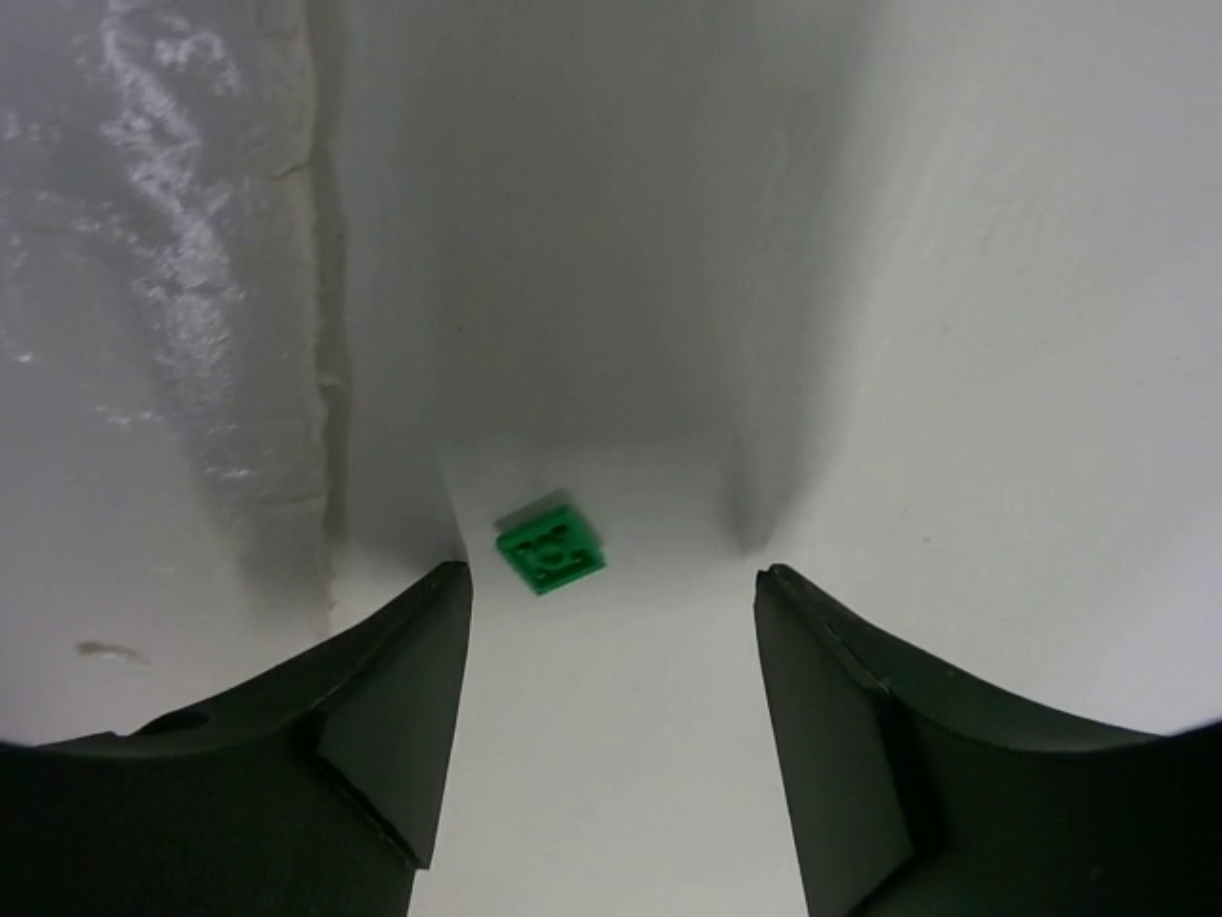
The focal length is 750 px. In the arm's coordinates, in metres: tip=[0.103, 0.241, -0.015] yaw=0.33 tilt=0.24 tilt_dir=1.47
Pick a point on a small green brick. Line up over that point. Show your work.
Small green brick: at (548, 549)
Where the gripper would land: (608, 563)
Gap right in the image ≈ -0.011 m
Gap up in the image ≈ 0.008 m
Image right, in the arm's axes = (cos(yaw), sin(yaw)) = (cos(0.33), sin(0.33)) = (0.946, 0.324)
Image up, in the arm's axes = (-sin(yaw), cos(yaw)) = (-0.324, 0.946)
Move = gap right · image right + gap up · image up = -0.011 · (0.946, 0.324) + 0.008 · (-0.324, 0.946) = (-0.013, 0.004) m
New position = tip + move = (0.103, 0.241) + (-0.013, 0.004) = (0.090, 0.245) m
Distance to move = √((-0.013)² + 0.004²) = 0.014 m
Lined up before the move (within 0.02 m)? 0.014 < 0.02, so yes
